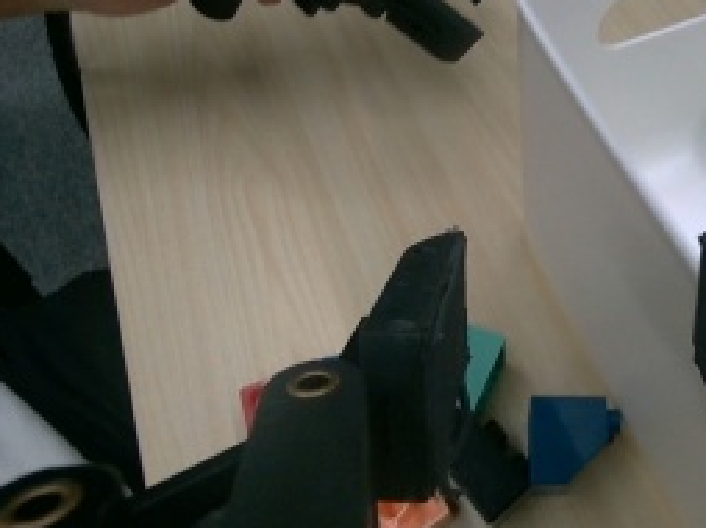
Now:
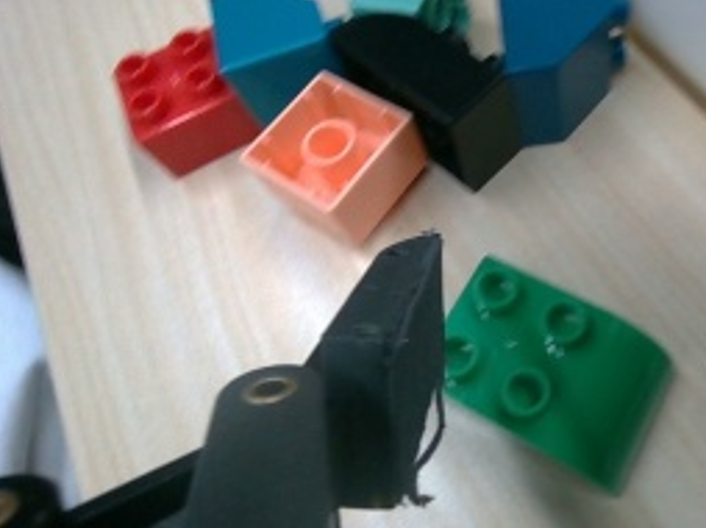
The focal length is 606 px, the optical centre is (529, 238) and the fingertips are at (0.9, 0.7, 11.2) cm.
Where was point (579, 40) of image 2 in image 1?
[584, 459]
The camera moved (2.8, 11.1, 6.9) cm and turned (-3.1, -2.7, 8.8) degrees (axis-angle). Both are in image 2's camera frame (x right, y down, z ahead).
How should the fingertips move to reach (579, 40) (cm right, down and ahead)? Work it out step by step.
Match in image 1: (584, 459)
Lens distortion: small
With the camera's turn undone = (584, 459) rotated by (3.1, 2.7, -8.8) degrees = (642, 411)
Shift in y = 411 − 40 = 371 px
Pixels from centre = 411 − 238 = 173 px
Depth = (focal length × move down − pixels from centre × move ahead) ÷ shift = (606 × 11.1 − 173 × 6.9) ÷ 371 = (6726.6 − 1193.7) ÷ 371 = 5532.9 ÷ 371 = 14.9 cm
Right of the camera = (x − centre x) × depth ÷ focal length = (579 − 529) × 14.9 ÷ 606 = 1.2 cm
Down from the camera = (y − centre y) × depth ÷ focal length = (40 − 238) × 14.9 ÷ 606 = -4.9 cm
Offset = (right, down, depth) − fingertips = (1.2, -4.9, 14.9) − (0.9, 0.7, 11.2) = (0.3, -5.6, 3.7) cm
Between the fingers? no
